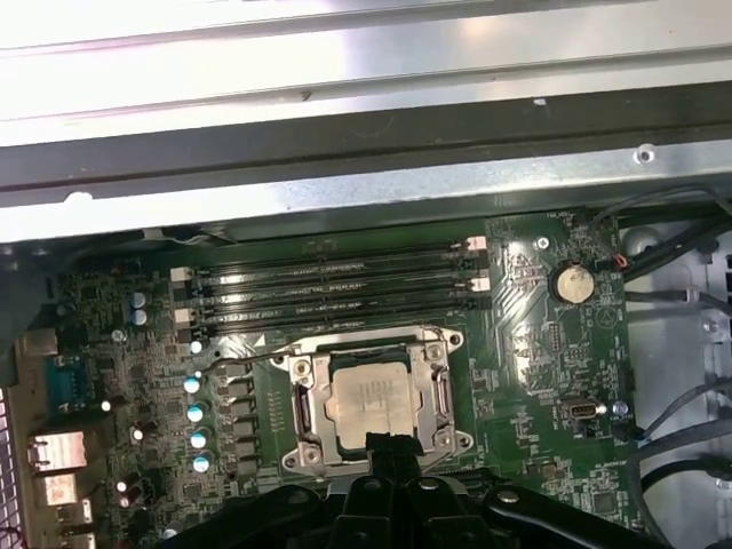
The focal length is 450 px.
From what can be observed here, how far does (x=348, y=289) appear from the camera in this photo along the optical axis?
9.54 inches

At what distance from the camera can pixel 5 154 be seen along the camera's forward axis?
3.49 inches

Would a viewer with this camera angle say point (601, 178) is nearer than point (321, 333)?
Yes

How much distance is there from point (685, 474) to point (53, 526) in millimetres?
347

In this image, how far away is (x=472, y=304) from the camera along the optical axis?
23.4 cm

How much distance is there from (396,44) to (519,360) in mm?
197

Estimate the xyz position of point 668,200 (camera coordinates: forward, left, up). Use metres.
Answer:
(0.259, -0.175, 0.046)

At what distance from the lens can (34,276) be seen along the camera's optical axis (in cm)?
18.8

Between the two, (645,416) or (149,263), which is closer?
(149,263)

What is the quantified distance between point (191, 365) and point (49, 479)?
0.080 m

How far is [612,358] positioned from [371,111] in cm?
22.3

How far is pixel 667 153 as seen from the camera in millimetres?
95

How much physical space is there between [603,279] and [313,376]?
167 mm

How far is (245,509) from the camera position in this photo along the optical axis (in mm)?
102

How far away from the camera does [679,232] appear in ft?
0.862

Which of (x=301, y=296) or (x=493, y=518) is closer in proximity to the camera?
(x=493, y=518)

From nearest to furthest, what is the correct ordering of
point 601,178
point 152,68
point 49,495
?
point 601,178 → point 49,495 → point 152,68

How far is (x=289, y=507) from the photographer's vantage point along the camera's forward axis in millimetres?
106

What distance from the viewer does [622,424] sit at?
250 mm

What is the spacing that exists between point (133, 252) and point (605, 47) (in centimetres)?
29.4

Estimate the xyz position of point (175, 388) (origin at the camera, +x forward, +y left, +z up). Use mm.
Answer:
(242, 102, -58)

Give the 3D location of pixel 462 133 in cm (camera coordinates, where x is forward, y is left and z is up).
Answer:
(9.2, -2.0, 3.0)

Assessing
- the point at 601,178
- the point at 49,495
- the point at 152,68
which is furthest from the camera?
the point at 152,68
